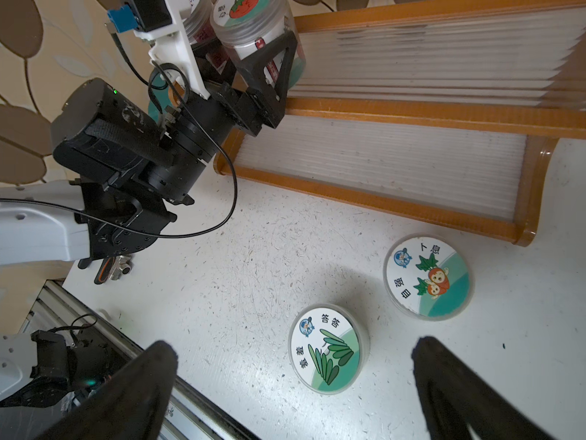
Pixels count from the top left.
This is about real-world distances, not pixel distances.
spatial distance point [278, 352] to point [377, 115]: 323 millimeters
farther-by point [52, 400] vs point [540, 253]: 71 millimeters
farther from camera (point [535, 403] vs point [296, 409]): point [296, 409]
point [358, 237] depth: 377 millimeters
true distance point [296, 409] to point [540, 253]: 355 millimeters
point [377, 115] depth: 246 millimeters
distance from camera to point [278, 352]: 367 millimeters
